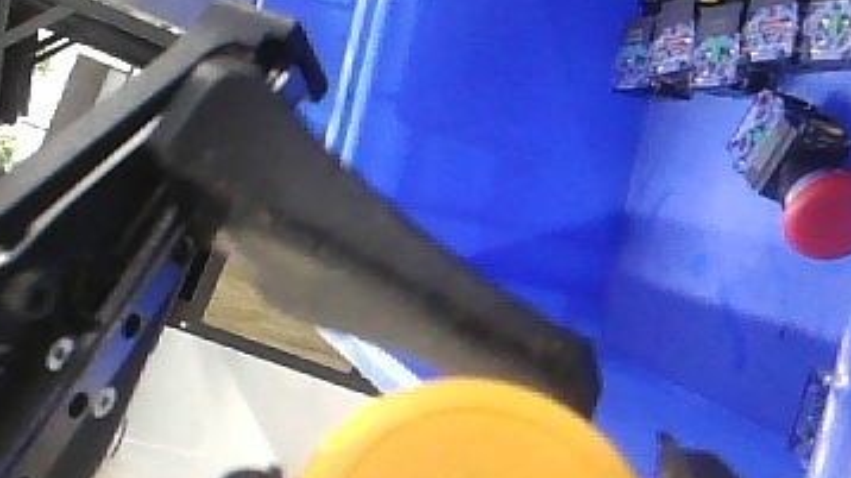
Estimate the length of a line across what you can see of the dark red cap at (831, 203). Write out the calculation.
Physical size ≈ 3.2 cm
Endpoints: (831, 172), (831, 258)
Size in the image = 258 - 172 = 86 px
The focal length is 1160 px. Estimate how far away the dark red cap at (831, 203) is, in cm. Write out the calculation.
Depth = focal length · physical size / size in the image = 1160 · 3.2 / 86 = 43.2 cm
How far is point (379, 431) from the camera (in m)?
0.101
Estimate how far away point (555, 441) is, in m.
0.101
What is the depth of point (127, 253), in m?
0.189
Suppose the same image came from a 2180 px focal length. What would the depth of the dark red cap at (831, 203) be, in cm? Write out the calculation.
Depth = focal length · physical size / size in the image = 2180 · 3.2 / 86 = 81.1 cm
